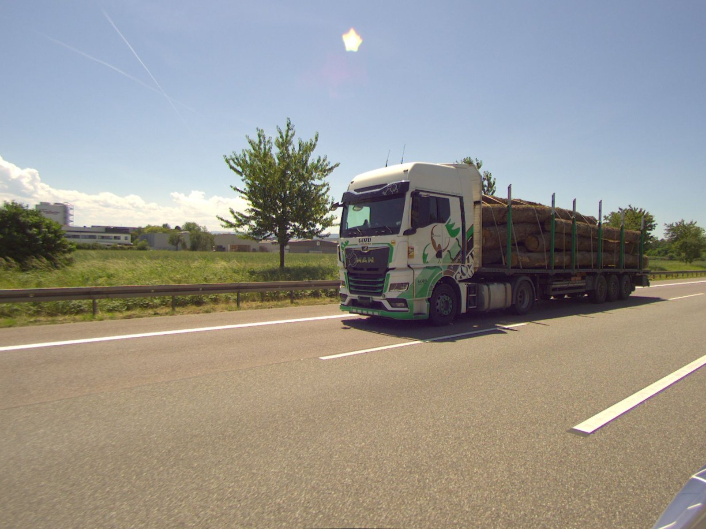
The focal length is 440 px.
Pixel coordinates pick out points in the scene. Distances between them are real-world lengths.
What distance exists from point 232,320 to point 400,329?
4188mm

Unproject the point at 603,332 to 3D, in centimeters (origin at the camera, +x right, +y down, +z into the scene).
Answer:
(515, 135, 899)

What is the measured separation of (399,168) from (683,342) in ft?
21.7

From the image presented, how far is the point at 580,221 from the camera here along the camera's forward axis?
14812 millimetres

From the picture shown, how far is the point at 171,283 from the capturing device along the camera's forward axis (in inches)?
591

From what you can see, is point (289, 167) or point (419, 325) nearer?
point (419, 325)

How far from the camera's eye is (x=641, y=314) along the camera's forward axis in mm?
12410

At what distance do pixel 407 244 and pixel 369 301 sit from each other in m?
1.95

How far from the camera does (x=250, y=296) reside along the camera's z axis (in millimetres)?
16274

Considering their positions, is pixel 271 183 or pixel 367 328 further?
pixel 271 183

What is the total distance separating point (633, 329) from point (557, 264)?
4264 millimetres

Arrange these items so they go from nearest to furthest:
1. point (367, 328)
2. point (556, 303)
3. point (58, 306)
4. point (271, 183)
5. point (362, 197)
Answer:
point (367, 328)
point (362, 197)
point (58, 306)
point (556, 303)
point (271, 183)

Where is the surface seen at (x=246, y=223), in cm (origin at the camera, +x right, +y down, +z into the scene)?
(-488, -180, 2009)

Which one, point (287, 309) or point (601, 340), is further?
point (287, 309)

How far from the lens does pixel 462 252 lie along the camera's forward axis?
10576 millimetres

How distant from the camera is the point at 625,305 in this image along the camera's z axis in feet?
48.5

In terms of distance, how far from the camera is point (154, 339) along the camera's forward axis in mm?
8222

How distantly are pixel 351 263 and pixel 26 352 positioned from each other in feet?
22.3

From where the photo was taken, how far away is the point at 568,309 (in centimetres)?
1348

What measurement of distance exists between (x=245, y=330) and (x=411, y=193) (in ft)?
15.3

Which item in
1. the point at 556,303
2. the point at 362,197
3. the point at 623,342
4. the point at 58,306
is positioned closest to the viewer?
the point at 623,342

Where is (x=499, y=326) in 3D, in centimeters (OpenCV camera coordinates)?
(333, 136, 996)

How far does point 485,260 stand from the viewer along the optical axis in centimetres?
1127
